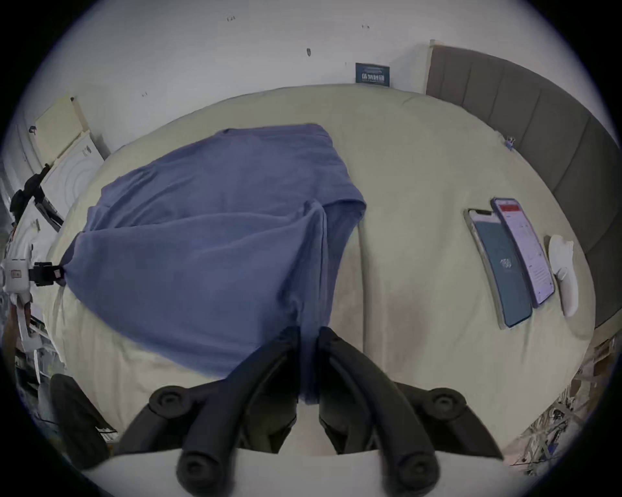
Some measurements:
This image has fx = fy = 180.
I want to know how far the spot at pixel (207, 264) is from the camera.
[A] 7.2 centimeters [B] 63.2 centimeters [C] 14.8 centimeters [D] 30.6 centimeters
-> C
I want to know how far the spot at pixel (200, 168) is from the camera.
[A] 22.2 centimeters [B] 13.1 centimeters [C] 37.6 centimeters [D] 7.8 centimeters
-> A
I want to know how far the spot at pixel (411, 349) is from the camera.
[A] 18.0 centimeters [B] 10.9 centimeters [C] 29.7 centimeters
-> B
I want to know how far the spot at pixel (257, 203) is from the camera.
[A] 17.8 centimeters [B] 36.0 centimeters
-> A
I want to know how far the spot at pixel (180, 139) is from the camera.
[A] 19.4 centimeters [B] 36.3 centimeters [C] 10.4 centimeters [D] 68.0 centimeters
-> B
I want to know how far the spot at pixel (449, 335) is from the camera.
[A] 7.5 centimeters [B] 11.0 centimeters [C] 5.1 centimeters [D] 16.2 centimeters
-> B
